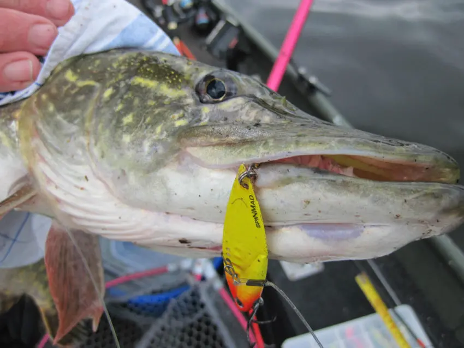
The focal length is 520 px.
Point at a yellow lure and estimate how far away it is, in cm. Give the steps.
Position in the image: (244, 244)
Edge pixels: (242, 164), (246, 310)
Apparent size = √((246 - 242)² + (310 - 164)²) = 146 px
Actual size ≈ 5.4 cm
Depth = focal length · actual size / apparent size = 520 · 5.4 / 146 = 19.2 cm
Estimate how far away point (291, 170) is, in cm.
18.3
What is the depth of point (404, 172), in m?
0.186
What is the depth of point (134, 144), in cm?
21.2
